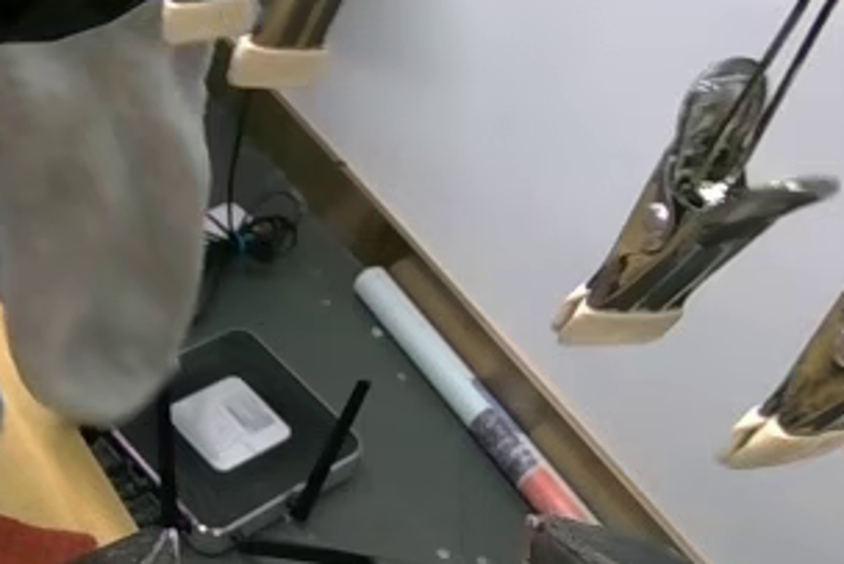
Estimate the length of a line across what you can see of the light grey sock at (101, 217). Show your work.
True span ≈ 6.5 cm
Edge pixels: (0, 234), (205, 200)
Span in pixels = √((205 - 0)² + (234 - 200)²) = 208 px
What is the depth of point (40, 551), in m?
0.363
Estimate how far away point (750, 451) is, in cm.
22.8
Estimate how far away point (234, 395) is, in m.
1.173
